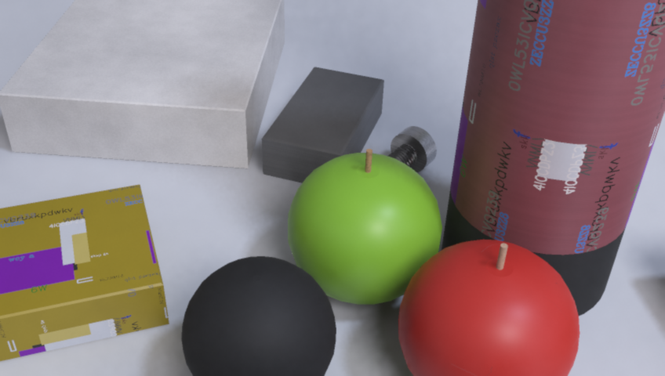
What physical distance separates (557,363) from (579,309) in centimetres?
7.6

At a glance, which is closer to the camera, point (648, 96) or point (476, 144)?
point (648, 96)

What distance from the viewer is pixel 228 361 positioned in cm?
26.4

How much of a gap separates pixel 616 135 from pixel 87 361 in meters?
0.22

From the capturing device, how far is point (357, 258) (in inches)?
12.05

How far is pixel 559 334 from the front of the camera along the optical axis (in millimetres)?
267

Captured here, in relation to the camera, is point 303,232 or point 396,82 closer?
point 303,232

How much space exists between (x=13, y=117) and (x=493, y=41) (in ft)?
0.85

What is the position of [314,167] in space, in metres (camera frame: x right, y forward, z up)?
(-0.009, 0.401, 0.011)

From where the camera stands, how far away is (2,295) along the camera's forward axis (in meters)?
0.31

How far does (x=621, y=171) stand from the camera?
0.957ft

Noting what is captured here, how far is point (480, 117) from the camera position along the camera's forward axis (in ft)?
0.98

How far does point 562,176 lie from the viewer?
289mm

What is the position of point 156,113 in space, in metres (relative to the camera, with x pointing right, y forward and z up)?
(-0.090, 0.402, 0.038)

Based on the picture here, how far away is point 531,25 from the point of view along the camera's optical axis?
0.26 metres

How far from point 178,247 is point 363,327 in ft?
0.32

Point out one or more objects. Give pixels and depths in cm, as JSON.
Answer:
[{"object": "block", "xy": [321, 123], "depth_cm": 41.2}]
